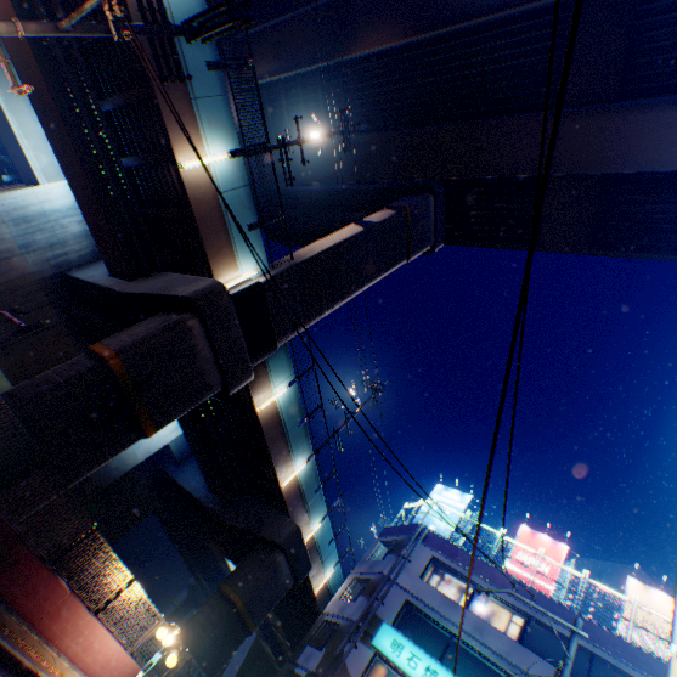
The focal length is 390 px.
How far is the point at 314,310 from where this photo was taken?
17.6 metres

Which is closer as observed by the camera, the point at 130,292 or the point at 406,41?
the point at 130,292

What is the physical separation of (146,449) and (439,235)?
22447 mm

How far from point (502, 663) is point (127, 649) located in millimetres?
16766

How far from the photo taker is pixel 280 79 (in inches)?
1081

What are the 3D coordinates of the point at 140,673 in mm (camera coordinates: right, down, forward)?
(-5510, 9307, 10338)

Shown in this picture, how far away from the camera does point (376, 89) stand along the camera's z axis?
24085mm

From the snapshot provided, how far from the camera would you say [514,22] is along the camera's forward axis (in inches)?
737

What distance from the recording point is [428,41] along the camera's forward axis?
21234 mm

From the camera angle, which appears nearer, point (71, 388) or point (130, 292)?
point (71, 388)

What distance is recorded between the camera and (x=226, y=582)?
60.8ft

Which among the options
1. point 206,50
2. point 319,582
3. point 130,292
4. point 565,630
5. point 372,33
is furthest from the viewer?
point 319,582

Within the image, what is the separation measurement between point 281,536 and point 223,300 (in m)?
13.2

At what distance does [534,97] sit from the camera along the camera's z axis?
1957 cm

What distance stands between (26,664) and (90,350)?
7.55 m

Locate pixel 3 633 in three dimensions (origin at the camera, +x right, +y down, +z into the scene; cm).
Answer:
(-674, 593, 741)

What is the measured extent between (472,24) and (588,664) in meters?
30.5

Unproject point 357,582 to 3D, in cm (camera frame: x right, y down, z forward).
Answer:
(119, 1566, 2452)

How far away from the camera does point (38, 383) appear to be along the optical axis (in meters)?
10.4

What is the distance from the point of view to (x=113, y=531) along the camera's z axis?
80.7 ft

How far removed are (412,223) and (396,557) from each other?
1978 centimetres

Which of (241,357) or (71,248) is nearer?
(241,357)

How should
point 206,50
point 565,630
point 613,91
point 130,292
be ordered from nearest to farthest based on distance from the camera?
1. point 206,50
2. point 130,292
3. point 613,91
4. point 565,630
